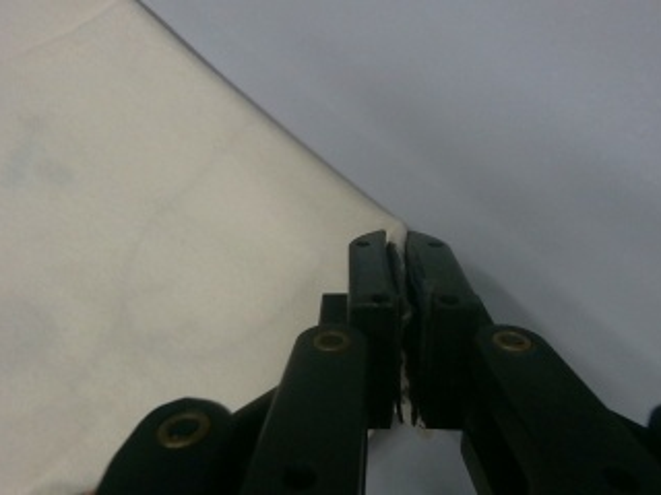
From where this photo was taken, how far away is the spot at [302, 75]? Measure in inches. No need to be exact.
Roughly 6 in.

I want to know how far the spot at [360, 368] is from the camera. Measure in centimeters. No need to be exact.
Maybe 7 cm.

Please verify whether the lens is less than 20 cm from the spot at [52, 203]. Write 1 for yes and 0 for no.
1

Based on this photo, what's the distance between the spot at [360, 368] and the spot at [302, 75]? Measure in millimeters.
111 mm or so.

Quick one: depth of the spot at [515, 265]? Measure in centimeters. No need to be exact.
12 cm from the camera.

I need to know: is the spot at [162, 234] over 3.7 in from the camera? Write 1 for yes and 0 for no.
1

